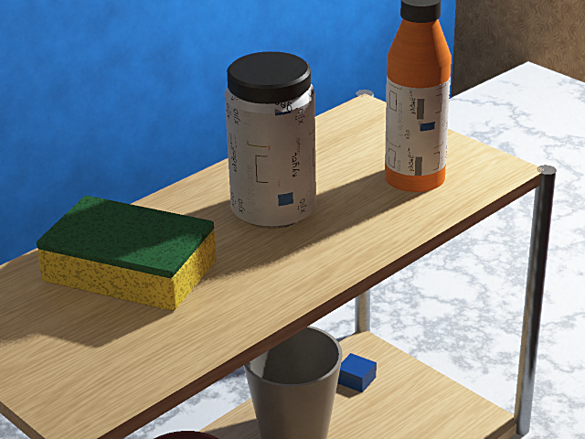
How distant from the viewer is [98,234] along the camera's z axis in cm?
87.7

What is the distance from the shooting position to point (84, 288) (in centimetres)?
87.4

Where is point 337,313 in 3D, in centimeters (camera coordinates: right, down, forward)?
(4.8, 9.9, 131.6)

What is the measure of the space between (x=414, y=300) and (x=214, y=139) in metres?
0.447

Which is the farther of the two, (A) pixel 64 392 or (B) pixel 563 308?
(B) pixel 563 308

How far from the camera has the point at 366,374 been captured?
3.885 ft

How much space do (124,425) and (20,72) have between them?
0.741 meters

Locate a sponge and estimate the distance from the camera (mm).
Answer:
[127,251], 857 mm

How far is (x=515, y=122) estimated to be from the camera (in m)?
1.675

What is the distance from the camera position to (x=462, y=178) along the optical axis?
0.999m

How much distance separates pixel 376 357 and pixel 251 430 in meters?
0.160

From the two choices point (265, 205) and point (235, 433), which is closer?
point (265, 205)

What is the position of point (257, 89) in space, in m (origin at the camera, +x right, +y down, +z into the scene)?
(-0.025, -0.092, 0.878)

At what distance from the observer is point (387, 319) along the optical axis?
1.305 meters

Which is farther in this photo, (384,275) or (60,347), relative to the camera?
(384,275)

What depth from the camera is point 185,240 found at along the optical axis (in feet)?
2.848

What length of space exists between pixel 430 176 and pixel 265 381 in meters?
0.233

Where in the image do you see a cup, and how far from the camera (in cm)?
[295, 401], 106.9 cm

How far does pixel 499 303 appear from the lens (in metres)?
1.325
